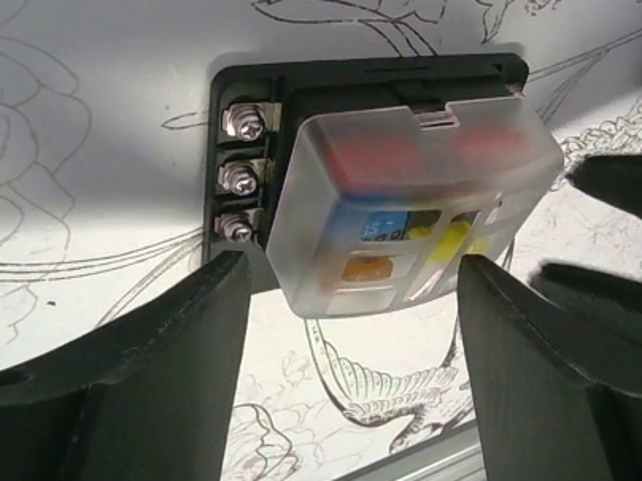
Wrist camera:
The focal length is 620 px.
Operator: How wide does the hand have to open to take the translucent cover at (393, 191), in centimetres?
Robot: about 6.3 cm
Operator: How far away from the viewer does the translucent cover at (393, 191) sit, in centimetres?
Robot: about 12.5 cm
